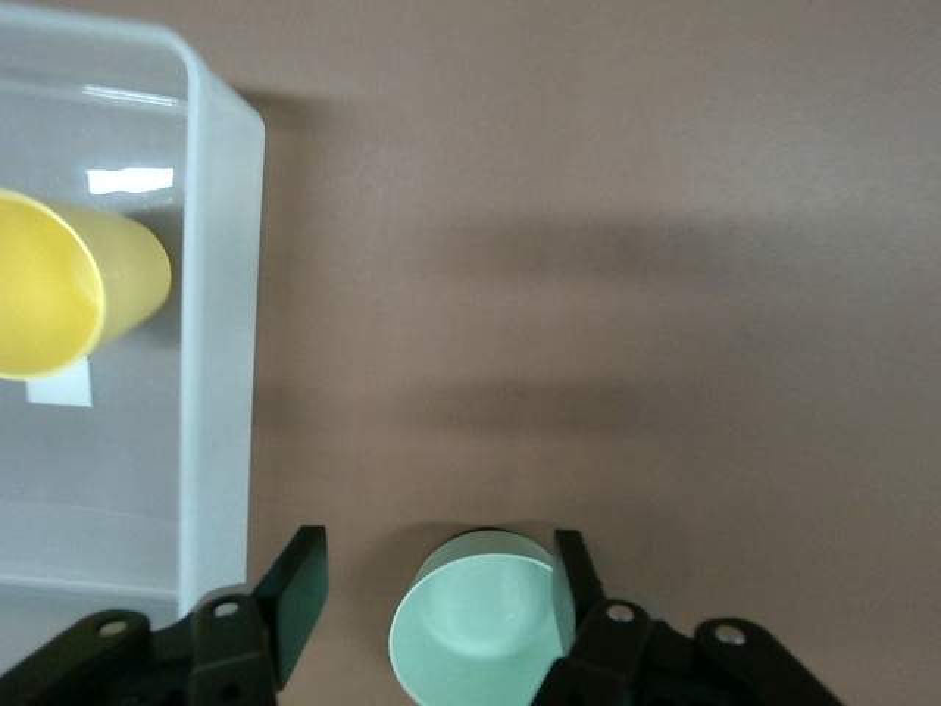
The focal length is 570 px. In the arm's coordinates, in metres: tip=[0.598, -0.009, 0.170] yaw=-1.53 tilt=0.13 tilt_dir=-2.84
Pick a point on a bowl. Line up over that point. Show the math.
Bowl: at (480, 631)
Where the gripper would land: (447, 403)
Offset right in the image ~ 0.017 m
Offset up in the image ~ -0.158 m
Image right, in the arm's axes = (cos(yaw), sin(yaw)) = (cos(-1.53), sin(-1.53)) = (0.041, -0.999)
Image up, in the arm's axes = (-sin(yaw), cos(yaw)) = (0.999, 0.041)
Move = offset right * image right + offset up * image up = 0.017 * (0.041, -0.999) + (-0.158) * (0.999, 0.041) = (-0.157, -0.023) m
New position = tip + move = (0.598, -0.009) + (-0.157, -0.023) = (0.441, -0.032) m
Length of the move = sqrt((-0.157)**2 + (-0.023)**2) = 0.159 m
Lined up before the move (within 0.02 m)? 0.159 >= 0.02, so no
